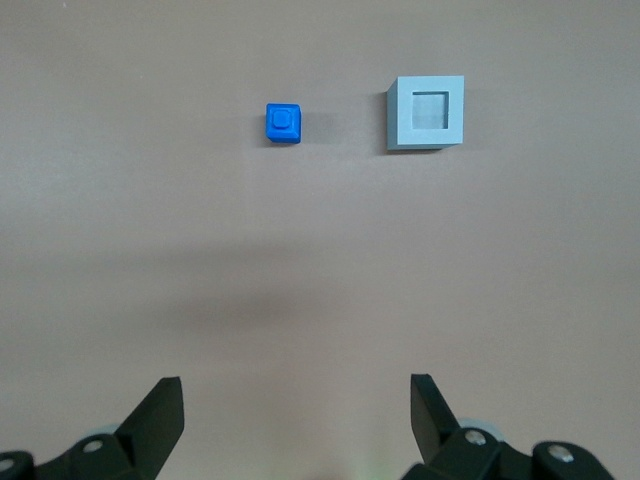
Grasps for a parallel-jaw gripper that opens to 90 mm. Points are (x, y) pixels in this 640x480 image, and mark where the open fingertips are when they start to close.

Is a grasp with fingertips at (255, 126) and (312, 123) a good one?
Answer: Yes

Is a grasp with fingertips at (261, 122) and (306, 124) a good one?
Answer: Yes

